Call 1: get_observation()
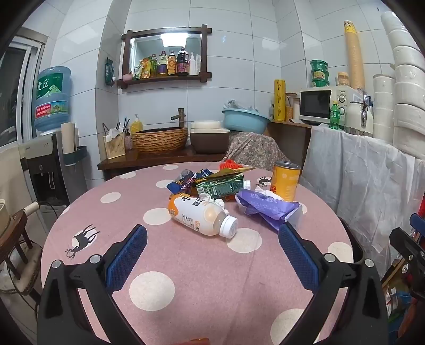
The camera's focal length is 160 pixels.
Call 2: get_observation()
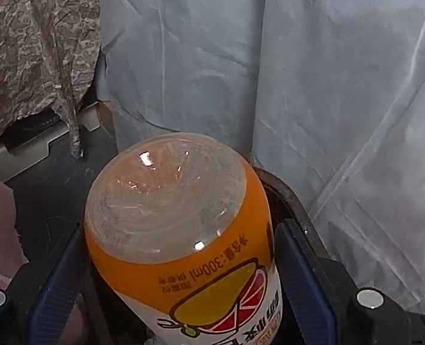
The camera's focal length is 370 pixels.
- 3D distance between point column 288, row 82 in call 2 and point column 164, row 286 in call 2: 27.4 centimeters.
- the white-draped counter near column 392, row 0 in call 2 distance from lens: 21.8 centimeters.
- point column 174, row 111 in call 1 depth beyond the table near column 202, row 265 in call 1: 98.4 centimeters.
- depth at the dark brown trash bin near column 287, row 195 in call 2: 34.5 centimeters.
